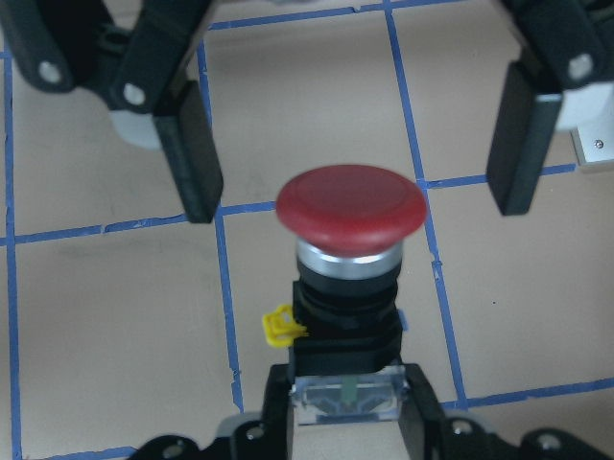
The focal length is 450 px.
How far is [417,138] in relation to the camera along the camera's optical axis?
527 mm

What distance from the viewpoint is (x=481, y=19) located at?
0.55 meters

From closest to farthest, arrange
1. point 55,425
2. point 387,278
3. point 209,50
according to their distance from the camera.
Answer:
point 387,278
point 55,425
point 209,50

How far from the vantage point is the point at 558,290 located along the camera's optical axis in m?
0.50

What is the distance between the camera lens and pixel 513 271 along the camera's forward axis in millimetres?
506

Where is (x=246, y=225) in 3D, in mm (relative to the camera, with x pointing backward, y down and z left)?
(-510, -6, 78)

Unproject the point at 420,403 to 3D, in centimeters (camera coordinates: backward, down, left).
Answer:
(-10.5, 4.1, -2.5)

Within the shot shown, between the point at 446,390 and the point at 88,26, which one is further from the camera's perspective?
the point at 446,390

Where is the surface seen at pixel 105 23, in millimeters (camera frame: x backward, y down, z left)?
(-117, -54, 55)

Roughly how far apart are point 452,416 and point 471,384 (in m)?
0.43

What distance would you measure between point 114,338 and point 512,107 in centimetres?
48.5

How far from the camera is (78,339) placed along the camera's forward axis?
1.610ft

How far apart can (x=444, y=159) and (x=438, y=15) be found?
0.18m

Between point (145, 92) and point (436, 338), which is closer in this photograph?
point (145, 92)

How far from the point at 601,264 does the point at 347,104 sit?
0.34m

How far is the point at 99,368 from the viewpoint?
48.6cm

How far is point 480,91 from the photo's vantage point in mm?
536

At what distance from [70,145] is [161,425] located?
334mm

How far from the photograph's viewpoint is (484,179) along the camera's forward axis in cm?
52.1

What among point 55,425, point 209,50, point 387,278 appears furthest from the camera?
point 209,50

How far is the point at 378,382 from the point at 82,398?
477mm

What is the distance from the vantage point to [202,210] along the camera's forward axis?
0.471 feet

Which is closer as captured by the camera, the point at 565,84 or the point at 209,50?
the point at 565,84
